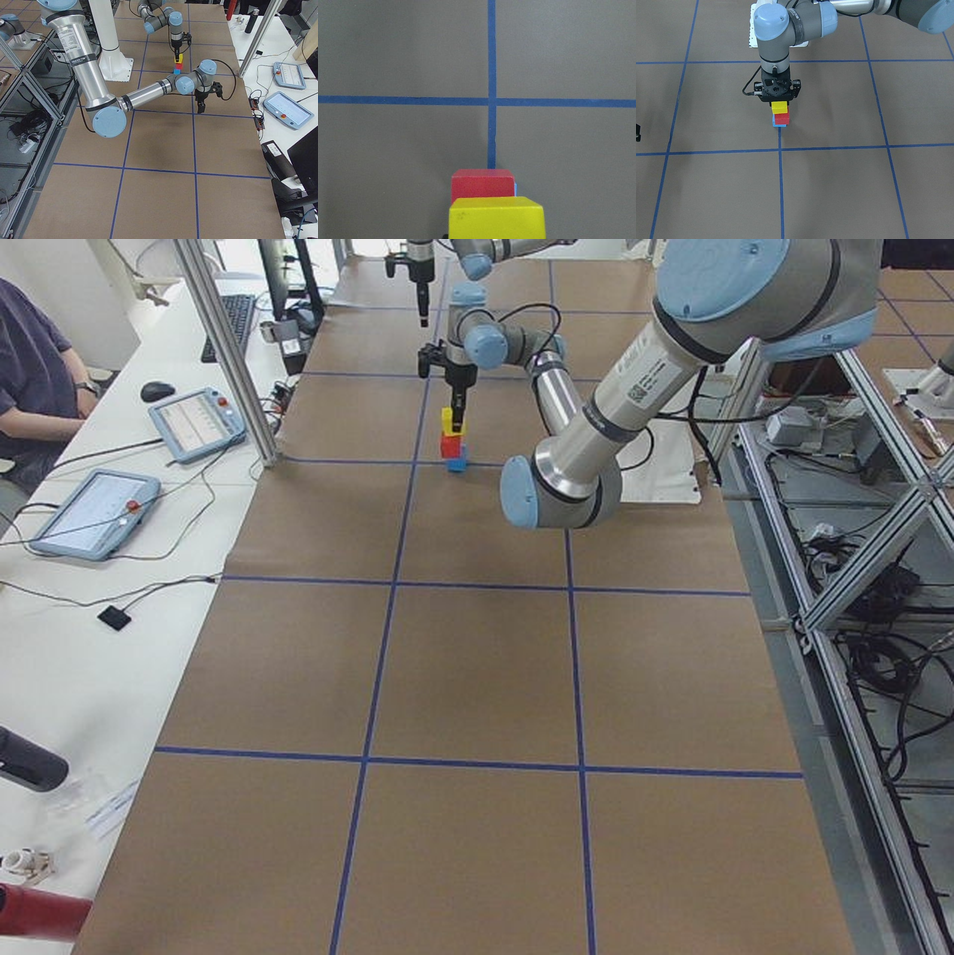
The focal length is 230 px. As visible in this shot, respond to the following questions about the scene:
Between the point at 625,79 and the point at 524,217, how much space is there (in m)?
0.245

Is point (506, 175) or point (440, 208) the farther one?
point (440, 208)

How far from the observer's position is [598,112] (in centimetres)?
28.3

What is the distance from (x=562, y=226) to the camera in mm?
272

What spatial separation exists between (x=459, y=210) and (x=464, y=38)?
0.747 feet

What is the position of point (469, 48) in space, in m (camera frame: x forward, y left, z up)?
(0.296, 0.009, 0.092)

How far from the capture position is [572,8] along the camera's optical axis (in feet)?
0.972

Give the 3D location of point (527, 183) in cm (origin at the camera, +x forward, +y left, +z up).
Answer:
(27.8, -6.0, -7.5)

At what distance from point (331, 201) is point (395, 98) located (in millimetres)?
149

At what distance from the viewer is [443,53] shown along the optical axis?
0.296m

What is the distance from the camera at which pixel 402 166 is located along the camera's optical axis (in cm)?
28.5

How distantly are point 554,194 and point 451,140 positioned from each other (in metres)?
0.141

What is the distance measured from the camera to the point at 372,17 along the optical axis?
30.4 centimetres

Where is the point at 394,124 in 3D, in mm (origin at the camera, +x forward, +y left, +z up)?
(290, 103, -5)

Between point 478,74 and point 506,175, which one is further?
point 478,74

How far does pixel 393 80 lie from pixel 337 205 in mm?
170

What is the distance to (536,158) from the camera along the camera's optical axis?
28.1 centimetres

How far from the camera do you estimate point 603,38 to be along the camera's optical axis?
292mm

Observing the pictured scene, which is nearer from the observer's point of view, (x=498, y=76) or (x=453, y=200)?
(x=453, y=200)

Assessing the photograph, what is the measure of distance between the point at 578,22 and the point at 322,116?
0.349 m

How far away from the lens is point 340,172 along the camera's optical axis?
0.941 feet
